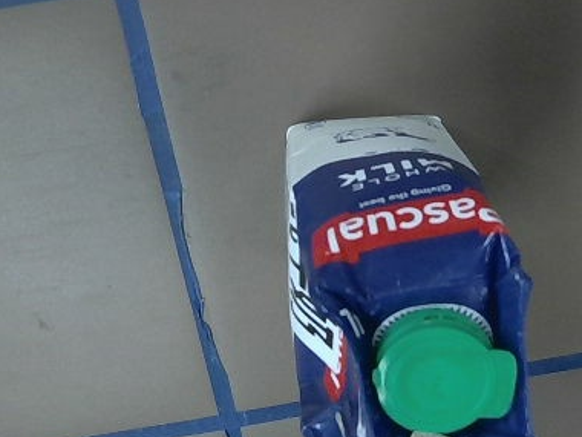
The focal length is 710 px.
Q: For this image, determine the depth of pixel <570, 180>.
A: Approx. 349 mm.
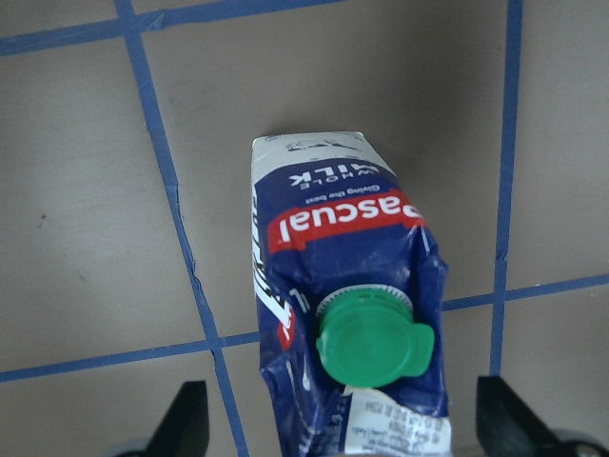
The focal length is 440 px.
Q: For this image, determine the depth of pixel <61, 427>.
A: Approx. 384 mm.
